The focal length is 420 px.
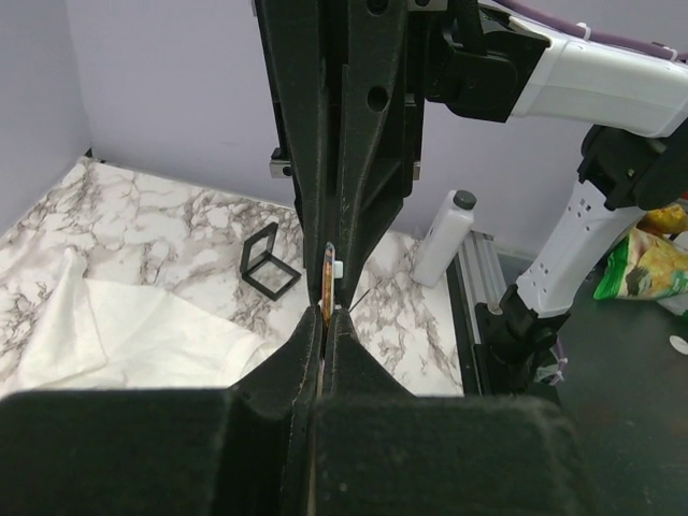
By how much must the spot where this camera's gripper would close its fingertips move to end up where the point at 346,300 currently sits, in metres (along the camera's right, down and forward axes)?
(0.006, -0.004, 0.013)

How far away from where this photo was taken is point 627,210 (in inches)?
16.74

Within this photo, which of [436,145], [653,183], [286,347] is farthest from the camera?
[436,145]

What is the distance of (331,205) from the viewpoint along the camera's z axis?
0.163m

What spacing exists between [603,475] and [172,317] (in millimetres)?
639

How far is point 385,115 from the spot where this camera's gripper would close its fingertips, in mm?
79

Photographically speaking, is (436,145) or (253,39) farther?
(436,145)

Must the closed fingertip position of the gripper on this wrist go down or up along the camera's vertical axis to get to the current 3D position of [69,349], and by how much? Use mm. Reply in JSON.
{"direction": "down", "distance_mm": 85}

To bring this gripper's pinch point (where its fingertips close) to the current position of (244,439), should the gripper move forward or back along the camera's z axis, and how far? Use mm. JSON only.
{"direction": "back", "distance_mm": 106}

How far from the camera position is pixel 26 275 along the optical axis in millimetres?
572

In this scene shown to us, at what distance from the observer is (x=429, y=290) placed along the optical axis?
755 mm

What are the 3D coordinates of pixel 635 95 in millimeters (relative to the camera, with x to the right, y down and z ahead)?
(226, -131, 325)

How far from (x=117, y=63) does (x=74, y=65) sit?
0.070 m

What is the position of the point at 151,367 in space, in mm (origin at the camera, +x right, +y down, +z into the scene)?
(-244, 130, 521)

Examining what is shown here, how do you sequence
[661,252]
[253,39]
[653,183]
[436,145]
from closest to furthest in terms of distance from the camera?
[653,183], [253,39], [436,145], [661,252]

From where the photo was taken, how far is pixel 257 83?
711mm

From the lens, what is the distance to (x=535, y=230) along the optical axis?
0.893 m

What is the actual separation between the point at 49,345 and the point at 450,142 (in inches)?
26.92

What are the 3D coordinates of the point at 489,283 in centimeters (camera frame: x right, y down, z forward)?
(27.5, 3.9, 81.1)

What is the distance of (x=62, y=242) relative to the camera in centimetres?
62.6

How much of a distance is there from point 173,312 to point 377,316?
0.309 metres

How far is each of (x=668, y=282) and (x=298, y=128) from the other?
0.926 metres

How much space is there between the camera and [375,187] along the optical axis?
0.184 metres

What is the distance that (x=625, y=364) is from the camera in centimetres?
74.4

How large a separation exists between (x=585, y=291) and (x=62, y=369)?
907 mm

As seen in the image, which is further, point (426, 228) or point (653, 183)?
point (426, 228)

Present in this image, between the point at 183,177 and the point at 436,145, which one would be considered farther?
the point at 183,177
